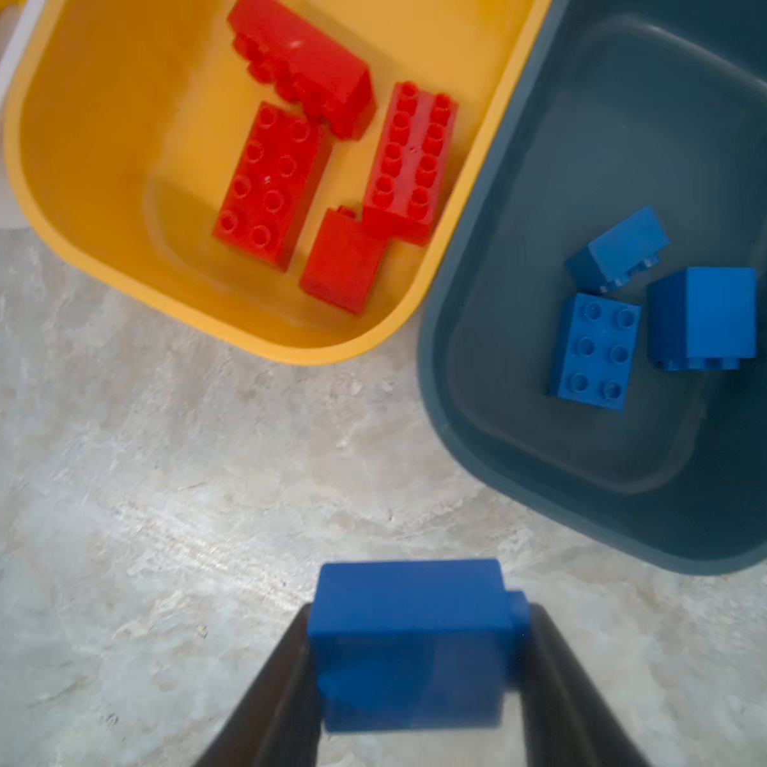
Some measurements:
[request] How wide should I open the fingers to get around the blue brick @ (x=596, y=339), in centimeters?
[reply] It measures about 3.5 centimeters.
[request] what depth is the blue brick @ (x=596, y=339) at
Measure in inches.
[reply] Roughly 8.1 inches.
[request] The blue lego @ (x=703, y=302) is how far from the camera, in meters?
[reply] It's 0.193 meters away.
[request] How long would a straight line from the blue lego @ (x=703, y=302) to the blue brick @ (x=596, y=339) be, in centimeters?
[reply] Somewhere around 4.8 centimeters.
